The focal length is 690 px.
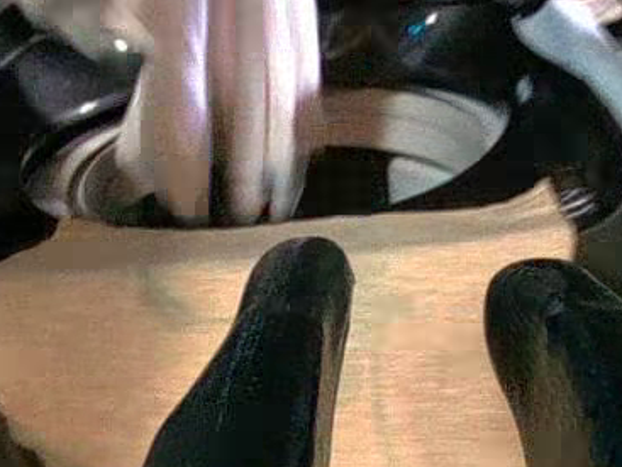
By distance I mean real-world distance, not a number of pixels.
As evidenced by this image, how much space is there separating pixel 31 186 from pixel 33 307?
0.277 m

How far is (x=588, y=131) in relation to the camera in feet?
1.422

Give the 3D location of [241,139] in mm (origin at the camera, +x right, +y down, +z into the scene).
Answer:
(-47, -64, 467)

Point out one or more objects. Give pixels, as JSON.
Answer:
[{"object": "white garment", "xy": [211, 24]}]

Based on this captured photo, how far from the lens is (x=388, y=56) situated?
28.31 inches

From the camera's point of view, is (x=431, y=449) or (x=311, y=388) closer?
(x=311, y=388)

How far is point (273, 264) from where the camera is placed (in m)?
0.094

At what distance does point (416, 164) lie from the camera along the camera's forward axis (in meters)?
0.861

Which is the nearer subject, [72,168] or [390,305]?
[390,305]

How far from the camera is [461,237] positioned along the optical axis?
1.305 ft

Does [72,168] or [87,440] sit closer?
[87,440]

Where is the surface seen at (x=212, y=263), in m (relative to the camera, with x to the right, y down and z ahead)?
(-0.059, 0.017, 0.412)

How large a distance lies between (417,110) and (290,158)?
0.370m

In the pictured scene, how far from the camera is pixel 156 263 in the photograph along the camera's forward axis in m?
0.421

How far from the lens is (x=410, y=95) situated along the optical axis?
80.2 centimetres

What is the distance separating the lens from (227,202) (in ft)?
1.611

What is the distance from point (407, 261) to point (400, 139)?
47.3 centimetres

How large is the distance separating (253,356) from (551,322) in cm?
3.4
